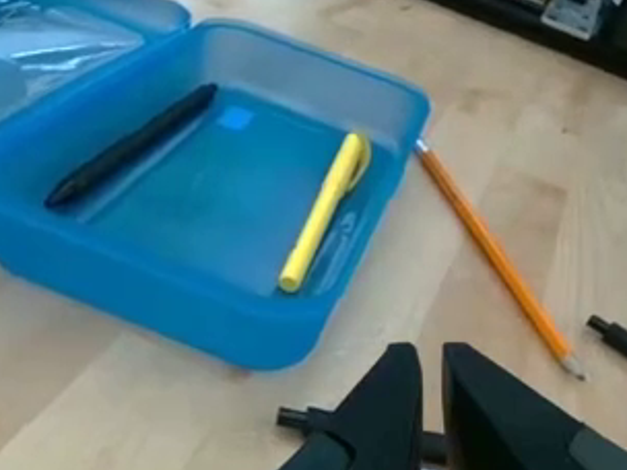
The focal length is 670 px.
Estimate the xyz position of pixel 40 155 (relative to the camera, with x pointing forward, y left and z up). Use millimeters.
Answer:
(263, 104, 30)

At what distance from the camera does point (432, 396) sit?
0.789 ft

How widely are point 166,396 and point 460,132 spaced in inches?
10.89

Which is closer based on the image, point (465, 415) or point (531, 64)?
point (465, 415)

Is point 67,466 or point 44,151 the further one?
point 44,151

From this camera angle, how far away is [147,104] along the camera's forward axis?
331 millimetres

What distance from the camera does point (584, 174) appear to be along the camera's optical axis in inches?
16.49

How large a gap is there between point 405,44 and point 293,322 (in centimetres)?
36.2

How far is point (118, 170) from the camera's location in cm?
30.2

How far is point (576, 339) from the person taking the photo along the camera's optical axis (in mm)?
290

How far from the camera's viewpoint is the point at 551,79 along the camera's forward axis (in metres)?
0.536

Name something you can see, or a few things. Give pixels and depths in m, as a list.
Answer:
- black pen (130, 147): 0.310 m
- yellow pen (322, 209): 0.292 m

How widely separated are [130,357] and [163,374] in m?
0.013

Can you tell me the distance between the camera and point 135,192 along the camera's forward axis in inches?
11.75

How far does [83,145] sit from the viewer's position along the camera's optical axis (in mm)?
289

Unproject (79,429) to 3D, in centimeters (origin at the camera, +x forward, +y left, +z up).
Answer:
(20.4, 7.0, -5.8)

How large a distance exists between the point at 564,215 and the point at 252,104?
188 millimetres

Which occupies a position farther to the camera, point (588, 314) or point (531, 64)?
point (531, 64)
